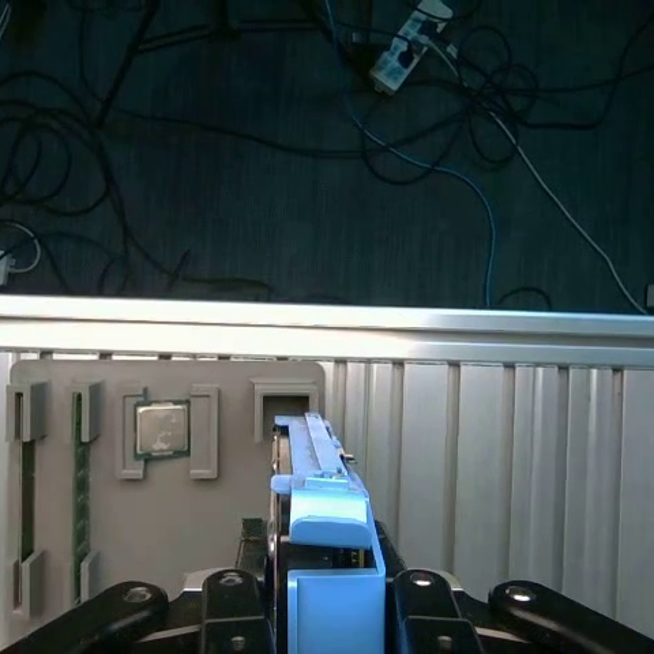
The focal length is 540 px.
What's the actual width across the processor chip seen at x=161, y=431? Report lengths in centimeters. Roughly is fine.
3 centimeters
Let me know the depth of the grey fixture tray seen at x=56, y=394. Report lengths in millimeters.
353 millimeters
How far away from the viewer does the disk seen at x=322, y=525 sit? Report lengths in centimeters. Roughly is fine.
12 centimeters
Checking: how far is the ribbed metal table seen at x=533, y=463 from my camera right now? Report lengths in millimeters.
379 millimeters
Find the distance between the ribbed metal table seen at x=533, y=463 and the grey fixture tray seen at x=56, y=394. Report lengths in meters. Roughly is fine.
0.33 meters
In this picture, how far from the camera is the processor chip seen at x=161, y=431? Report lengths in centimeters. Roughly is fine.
35 centimeters
